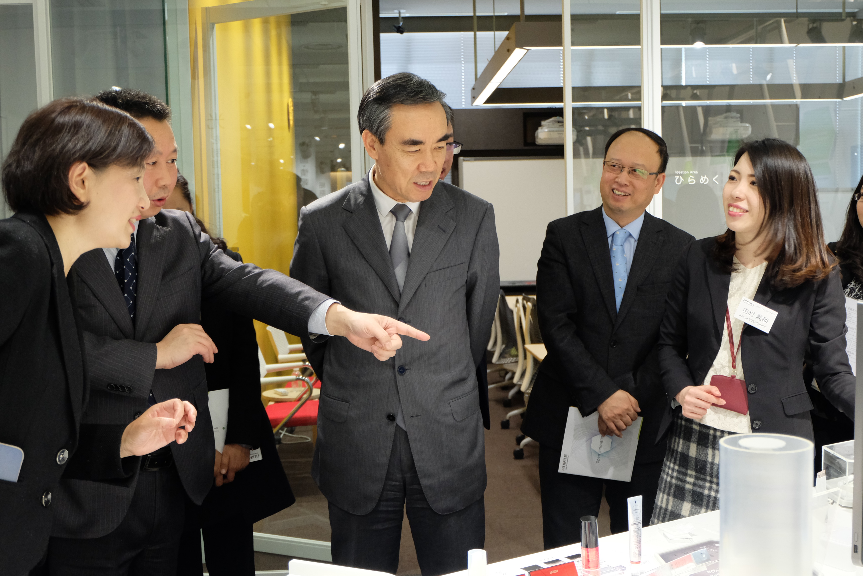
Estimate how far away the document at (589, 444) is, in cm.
273.0
